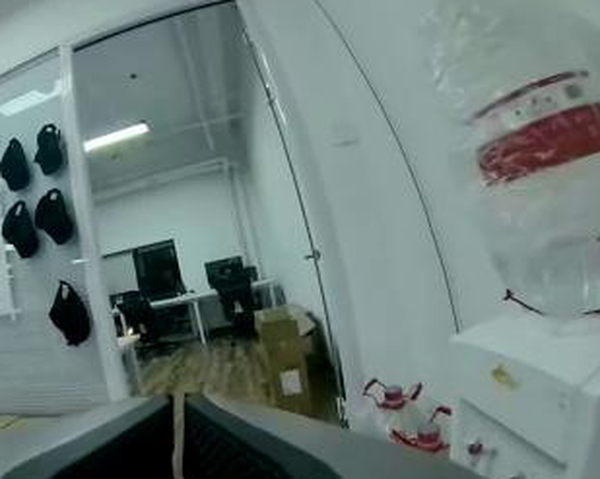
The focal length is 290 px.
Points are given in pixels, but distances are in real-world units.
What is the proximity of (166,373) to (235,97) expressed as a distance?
3594 mm

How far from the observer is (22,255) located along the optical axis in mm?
857

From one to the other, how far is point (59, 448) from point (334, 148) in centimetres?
125.0

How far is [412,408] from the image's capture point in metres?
0.941

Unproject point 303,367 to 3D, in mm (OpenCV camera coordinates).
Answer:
(57, 786, 1789)

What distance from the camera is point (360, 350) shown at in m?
1.144

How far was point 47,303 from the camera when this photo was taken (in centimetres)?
88.7

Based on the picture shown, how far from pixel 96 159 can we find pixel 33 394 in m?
3.494

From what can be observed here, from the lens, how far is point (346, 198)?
119.3 cm

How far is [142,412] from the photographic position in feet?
0.243

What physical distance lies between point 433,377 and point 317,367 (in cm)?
164.5

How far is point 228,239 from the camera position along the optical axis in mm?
4101

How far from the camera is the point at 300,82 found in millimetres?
1217

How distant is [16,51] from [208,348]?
12.645 ft

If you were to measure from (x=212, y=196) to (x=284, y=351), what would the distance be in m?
2.931

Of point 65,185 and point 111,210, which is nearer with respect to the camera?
point 65,185

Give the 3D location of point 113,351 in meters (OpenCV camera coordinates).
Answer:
(-0.704, 0.459, 0.941)

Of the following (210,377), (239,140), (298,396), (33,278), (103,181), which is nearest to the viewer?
(33,278)

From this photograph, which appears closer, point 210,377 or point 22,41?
point 22,41

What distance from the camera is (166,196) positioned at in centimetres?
399.4

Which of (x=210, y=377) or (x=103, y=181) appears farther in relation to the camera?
(x=103, y=181)

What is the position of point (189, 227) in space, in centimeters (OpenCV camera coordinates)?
(-155.8, -17.9, 400.5)

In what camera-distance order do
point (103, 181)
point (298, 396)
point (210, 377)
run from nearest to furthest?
1. point (298, 396)
2. point (210, 377)
3. point (103, 181)
